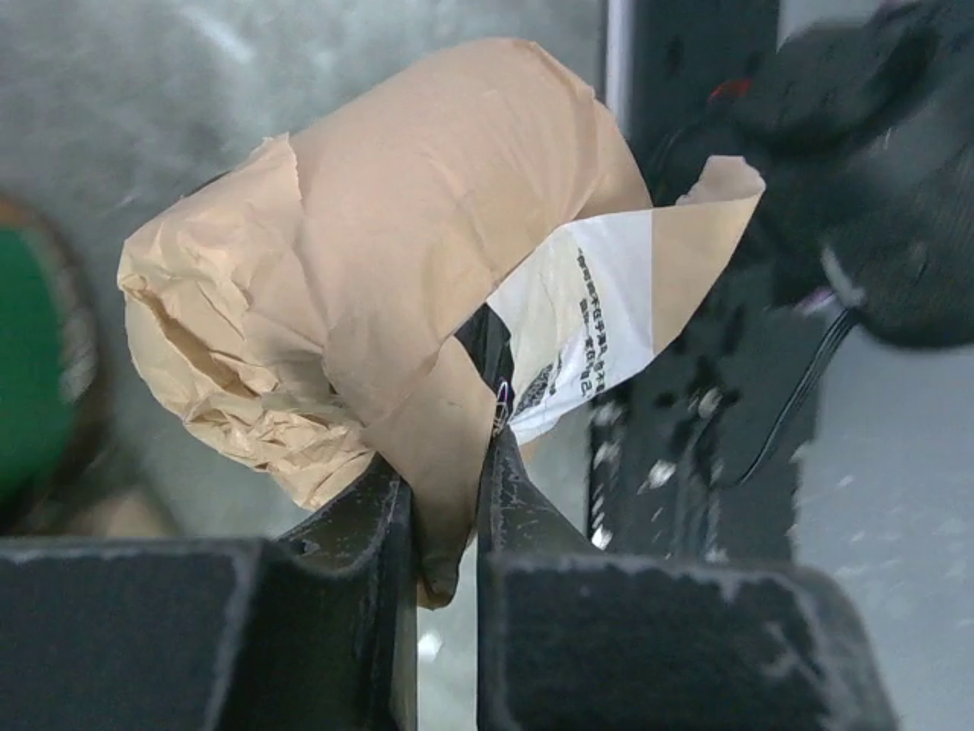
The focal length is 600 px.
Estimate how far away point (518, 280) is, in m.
0.129
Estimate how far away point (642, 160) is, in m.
0.251
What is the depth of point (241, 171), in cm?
12.7
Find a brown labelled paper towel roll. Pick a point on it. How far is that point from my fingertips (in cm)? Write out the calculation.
Where the fingertips would meet: at (490, 444), depth: about 14.9 cm
Brown labelled paper towel roll: at (382, 291), depth: about 11.3 cm
Forward = object depth - fingertip depth = 11.3 - 14.9 = -3.6 cm
Right of the fingertips: about -2.1 cm
Down from the fingertips: about -3.3 cm
Straight-line distance = sqrt(forward^2 + right^2 + down^2) = sqrt((-3.6)^2 + (-2.1)^2 + (-3.3)^2) = 5.3 cm
